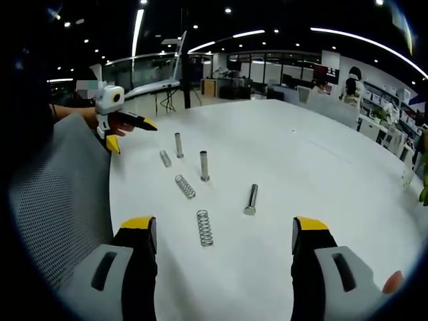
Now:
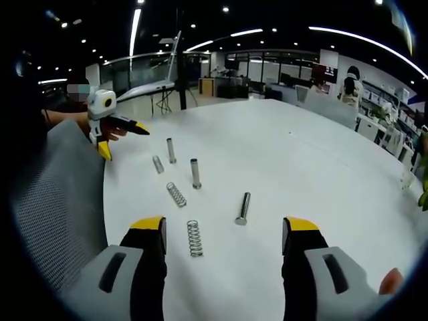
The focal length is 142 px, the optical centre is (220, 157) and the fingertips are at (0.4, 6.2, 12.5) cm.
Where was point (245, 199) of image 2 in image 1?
[253, 191]
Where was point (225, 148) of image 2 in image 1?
[230, 144]
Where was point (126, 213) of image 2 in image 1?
[133, 206]
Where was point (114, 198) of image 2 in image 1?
[121, 191]
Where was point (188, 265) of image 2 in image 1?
[198, 256]
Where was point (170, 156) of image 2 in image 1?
[177, 151]
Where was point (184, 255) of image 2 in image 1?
[194, 244]
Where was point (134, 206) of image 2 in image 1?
[141, 199]
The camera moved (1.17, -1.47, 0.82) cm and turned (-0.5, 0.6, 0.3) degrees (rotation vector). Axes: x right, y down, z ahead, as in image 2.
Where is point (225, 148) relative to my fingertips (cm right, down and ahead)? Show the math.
Same point in image 1: (230, 144)
Lens distortion: small
Without the rotation = (230, 144) rotated by (0.5, -0.6, -0.3) degrees = (228, 143)
Disparity in y = 143 - 148 = -5 px, too small to triangulate
Depth: about 37.5 cm
Right of the camera: about 1.3 cm
Down from the camera: about -2.6 cm
Offset = (right, down, depth) - fingertips = (1.3, -2.6, 37.5) - (0.4, 6.2, 12.5) = (0.9, -8.8, 25.0) cm
Would closing now pinch that exact spot? no
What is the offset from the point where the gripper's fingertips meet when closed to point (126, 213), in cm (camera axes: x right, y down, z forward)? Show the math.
Same point in image 1: (133, 206)
Lens distortion: too large to triangulate
Depth: about 19.0 cm
Right of the camera: about -15.9 cm
Down from the camera: about 9.5 cm
Offset = (right, down, depth) - fingertips = (-15.9, 9.5, 19.0) - (0.4, 6.2, 12.5) = (-16.3, 3.3, 6.5) cm
Would closing now pinch that exact spot? no
